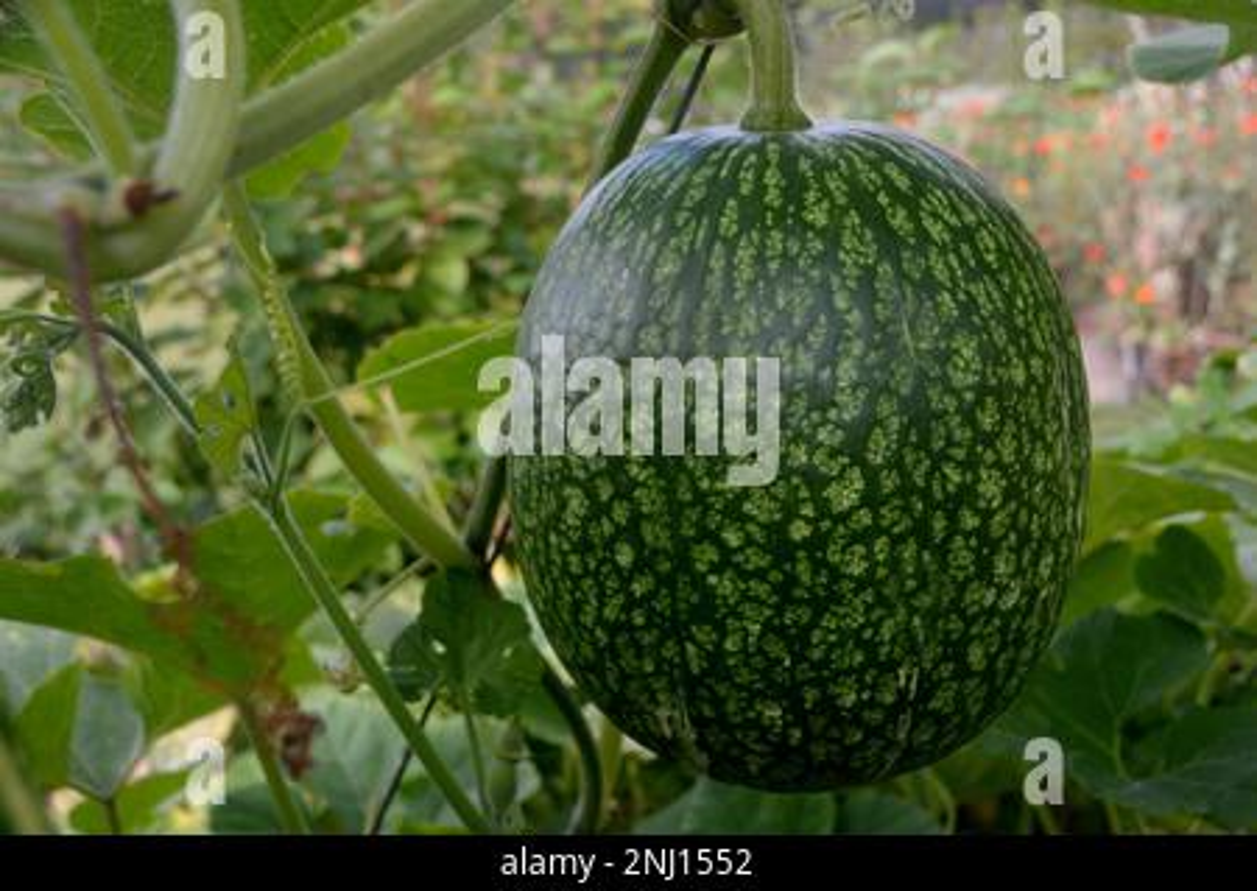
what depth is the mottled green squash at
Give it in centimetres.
About 92.1 cm.

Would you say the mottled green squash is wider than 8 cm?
yep

